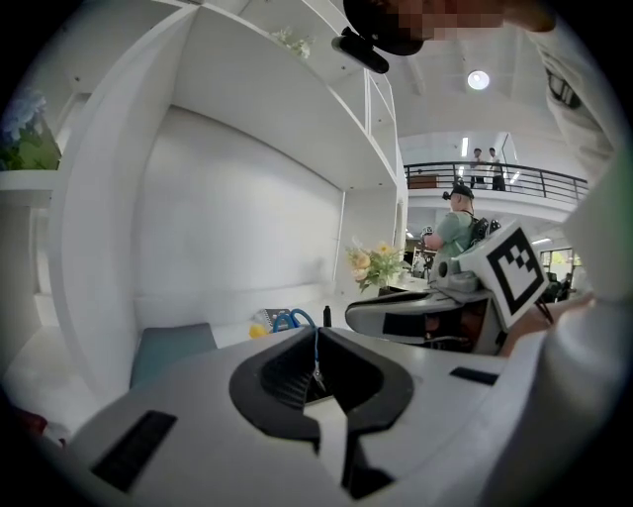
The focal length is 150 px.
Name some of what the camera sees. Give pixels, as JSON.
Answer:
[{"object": "scissors", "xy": [294, 320]}]

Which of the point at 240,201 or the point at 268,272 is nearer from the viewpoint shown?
the point at 240,201

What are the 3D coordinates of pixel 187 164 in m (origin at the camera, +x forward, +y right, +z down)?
(0.244, -0.289, -0.197)

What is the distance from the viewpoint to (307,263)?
0.57 m

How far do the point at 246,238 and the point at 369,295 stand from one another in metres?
0.50

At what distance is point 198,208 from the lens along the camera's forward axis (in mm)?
282

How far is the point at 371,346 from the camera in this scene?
73 millimetres

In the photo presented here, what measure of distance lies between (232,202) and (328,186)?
1.320ft

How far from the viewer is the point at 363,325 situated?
0.432ft

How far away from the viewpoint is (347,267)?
0.66 meters

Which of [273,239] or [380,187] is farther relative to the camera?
[380,187]

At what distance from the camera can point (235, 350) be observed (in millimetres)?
68

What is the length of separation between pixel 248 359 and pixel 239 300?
35.8 centimetres

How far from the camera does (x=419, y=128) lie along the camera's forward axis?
10.246 feet

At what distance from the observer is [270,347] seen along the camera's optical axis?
0.07 m

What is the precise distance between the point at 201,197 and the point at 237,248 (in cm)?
15.4

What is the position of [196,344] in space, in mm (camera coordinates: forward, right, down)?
(218, -234, 179)
